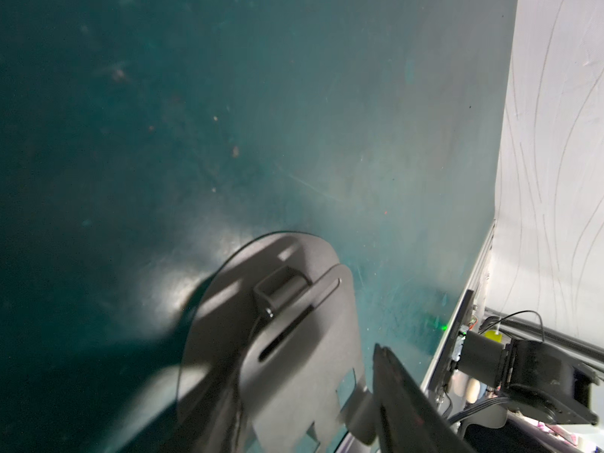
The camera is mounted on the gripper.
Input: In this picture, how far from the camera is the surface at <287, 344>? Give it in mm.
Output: 84 millimeters.
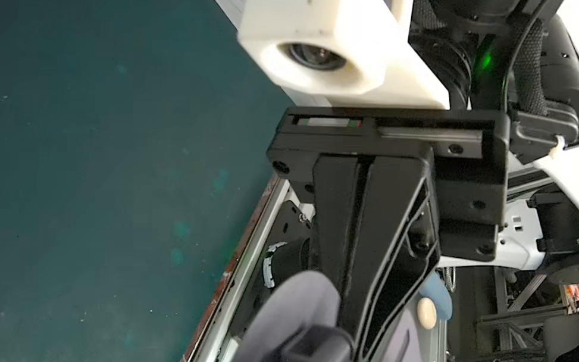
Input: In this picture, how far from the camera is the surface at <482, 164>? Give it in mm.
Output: 151 millimeters.
